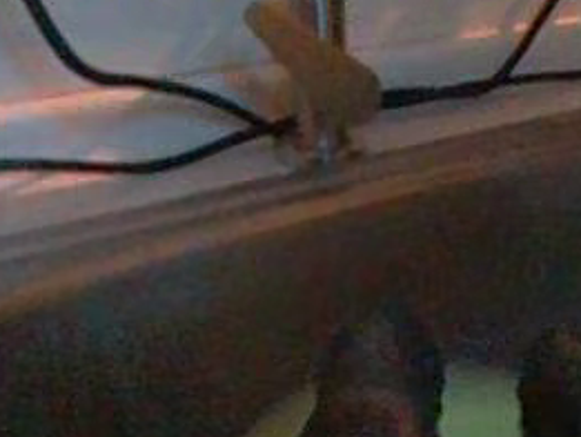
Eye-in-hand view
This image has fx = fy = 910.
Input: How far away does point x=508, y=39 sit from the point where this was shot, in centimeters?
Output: 55.7 cm
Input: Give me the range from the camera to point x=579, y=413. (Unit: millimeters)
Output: 73 mm
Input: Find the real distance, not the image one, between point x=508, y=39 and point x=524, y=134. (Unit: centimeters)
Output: 9.6 cm
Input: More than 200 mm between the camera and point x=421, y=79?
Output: Yes
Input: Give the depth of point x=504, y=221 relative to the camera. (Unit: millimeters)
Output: 459 mm
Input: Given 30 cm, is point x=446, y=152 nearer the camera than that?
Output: No
